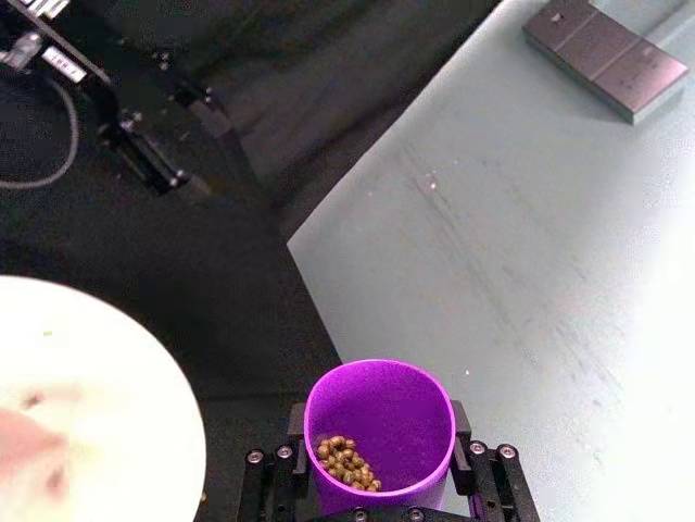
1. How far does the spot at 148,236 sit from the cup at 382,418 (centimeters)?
30.6 centimeters
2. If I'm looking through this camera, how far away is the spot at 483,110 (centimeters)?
79.7 centimeters
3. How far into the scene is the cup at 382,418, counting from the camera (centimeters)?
16.8 centimeters
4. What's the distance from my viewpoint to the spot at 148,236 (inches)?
15.3 inches
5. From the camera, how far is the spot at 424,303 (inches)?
30.6 inches
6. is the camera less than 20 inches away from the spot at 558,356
no
